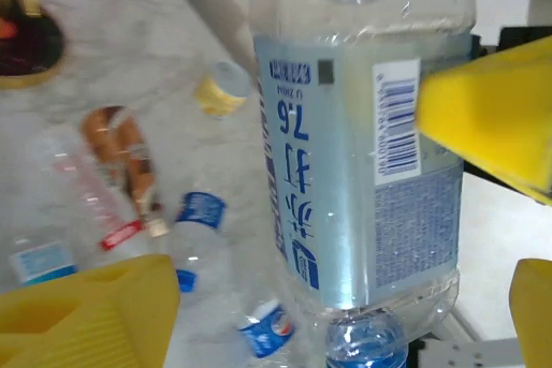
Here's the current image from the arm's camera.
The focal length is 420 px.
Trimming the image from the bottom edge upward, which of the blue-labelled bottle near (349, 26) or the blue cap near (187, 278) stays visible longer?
the blue-labelled bottle

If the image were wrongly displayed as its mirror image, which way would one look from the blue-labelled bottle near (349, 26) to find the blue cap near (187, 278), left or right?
right

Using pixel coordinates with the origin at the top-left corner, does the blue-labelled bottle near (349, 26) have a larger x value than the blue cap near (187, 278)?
yes

